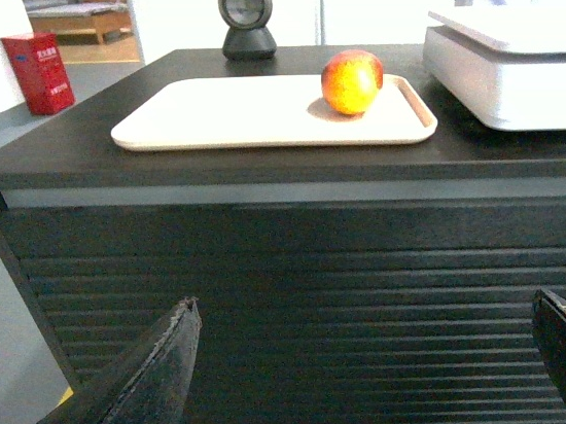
Is the gripper pointing at the dark red mango tightly enough, meaning within 51mm? Yes or no? yes
Gripper-to-white scale alignment offset, please. 165mm to the right, 1mm up
How far does the TCP still need to travel forward to reach the level of the dark red mango? 334mm
The white scale — how far ahead of the fingertips along the approach axis? 257mm
